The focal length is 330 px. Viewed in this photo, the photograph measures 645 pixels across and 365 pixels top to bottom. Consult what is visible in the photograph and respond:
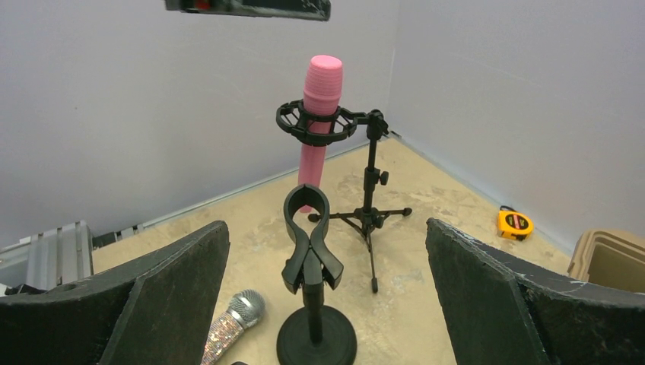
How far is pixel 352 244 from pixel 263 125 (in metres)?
0.327

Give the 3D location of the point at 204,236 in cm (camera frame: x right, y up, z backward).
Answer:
(-4.6, -1.8, -12.3)

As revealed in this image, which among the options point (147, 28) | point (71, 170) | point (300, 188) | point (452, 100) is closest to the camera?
point (300, 188)

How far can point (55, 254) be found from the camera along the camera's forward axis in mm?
576

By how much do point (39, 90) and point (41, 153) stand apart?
4.23 inches

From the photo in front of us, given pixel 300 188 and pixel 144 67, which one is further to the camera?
pixel 144 67

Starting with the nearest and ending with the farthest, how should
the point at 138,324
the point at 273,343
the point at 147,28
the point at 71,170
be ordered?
the point at 138,324
the point at 273,343
the point at 147,28
the point at 71,170

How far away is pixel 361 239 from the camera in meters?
0.603

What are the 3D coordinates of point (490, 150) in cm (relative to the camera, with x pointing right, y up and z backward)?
(32.9, 7.4, -66.9)

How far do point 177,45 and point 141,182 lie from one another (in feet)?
0.896

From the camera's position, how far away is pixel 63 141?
540mm

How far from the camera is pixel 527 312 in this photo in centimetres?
7.6

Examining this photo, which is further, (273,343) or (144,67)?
(144,67)

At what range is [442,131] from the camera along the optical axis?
2.497ft

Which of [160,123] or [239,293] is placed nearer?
[239,293]

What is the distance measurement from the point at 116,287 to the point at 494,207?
70.1cm

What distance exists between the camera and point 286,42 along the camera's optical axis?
2.122 ft

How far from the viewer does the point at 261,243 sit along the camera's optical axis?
598 mm

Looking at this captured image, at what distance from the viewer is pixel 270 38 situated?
0.626 metres

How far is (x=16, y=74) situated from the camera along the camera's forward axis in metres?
0.466

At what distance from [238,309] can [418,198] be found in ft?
1.359

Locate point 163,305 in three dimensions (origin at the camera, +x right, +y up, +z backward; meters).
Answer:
(-0.047, -0.033, -0.093)

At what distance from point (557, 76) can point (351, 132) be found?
1.209 ft
